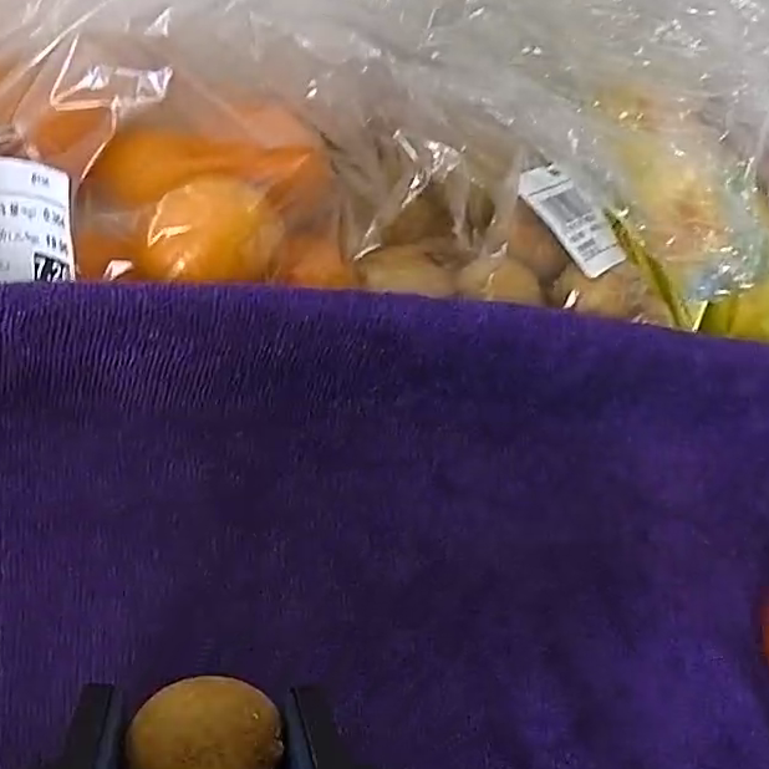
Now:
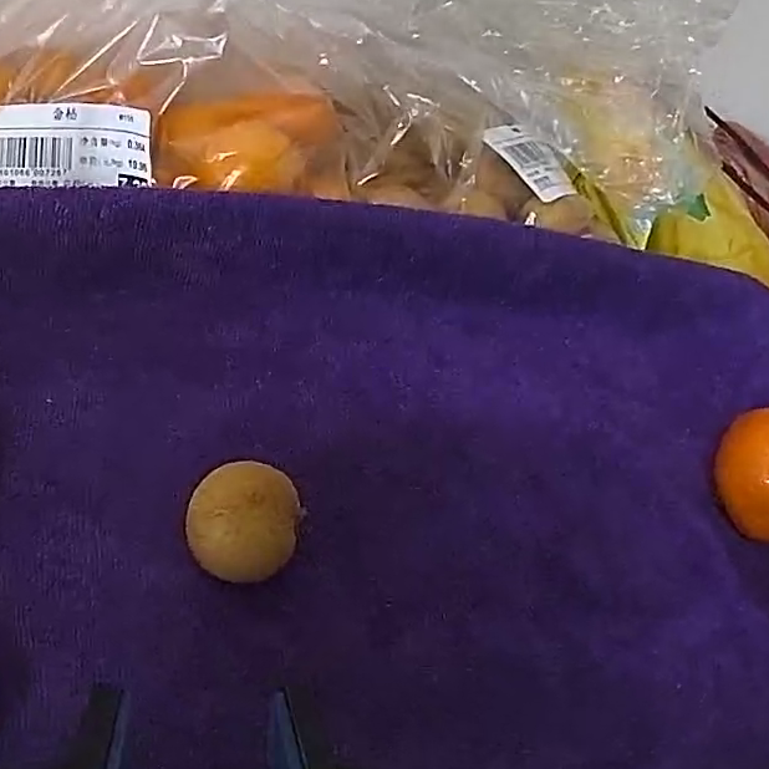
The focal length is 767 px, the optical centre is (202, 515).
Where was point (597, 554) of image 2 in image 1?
[625, 747]
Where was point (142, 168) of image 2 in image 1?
[62, 249]
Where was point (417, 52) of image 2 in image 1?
[436, 74]
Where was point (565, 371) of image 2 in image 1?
[599, 491]
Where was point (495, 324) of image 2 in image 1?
[519, 432]
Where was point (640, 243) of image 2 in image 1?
[694, 323]
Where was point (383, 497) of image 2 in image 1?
[369, 703]
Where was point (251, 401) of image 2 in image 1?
[204, 572]
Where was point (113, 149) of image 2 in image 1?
[26, 221]
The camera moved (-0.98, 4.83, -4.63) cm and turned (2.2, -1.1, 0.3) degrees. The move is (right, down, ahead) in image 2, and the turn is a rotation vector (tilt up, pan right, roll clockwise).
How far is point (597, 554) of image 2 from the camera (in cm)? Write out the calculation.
Same point in image 1: (625, 747)
Lens distortion: too large to triangulate
Depth by eye ≈ 19.6 cm
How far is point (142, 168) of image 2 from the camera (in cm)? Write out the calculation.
Same point in image 1: (62, 249)
Lens distortion: too large to triangulate
Depth by eye ≈ 20.1 cm
